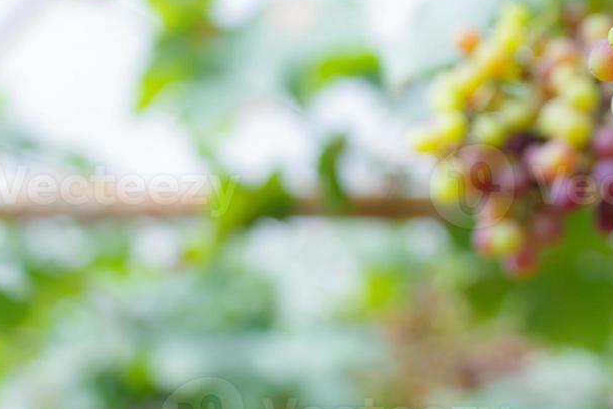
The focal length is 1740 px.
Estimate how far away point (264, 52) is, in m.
1.50
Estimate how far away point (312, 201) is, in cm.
134.5
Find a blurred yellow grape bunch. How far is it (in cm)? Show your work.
Location: (536, 141)
Opposite edges: (491, 28), (602, 230)
Apparent span = sqrt((602 - 491)^2 + (230 - 28)^2) = 230 px
True span ≈ 14.0 cm
Distance = focal length * true span / apparent span = 1740 * 14.0 / 230 = 105.9 cm
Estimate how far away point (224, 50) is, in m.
1.53
